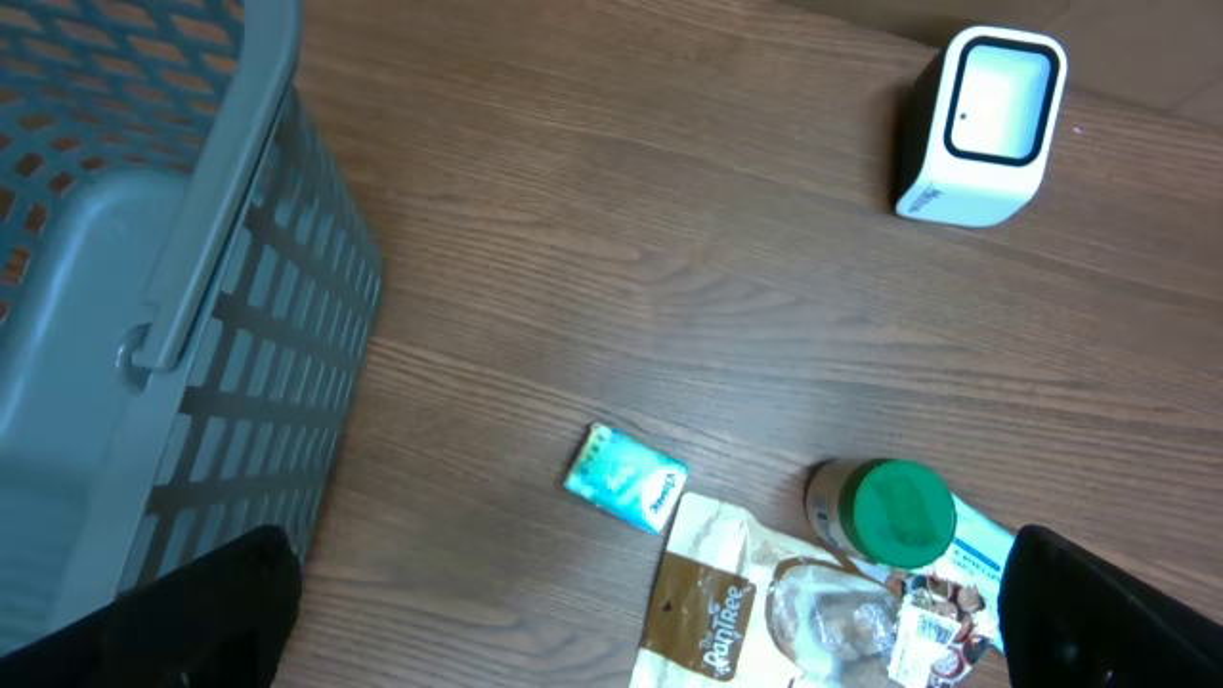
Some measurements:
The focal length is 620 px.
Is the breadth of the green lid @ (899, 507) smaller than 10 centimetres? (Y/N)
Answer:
Y.
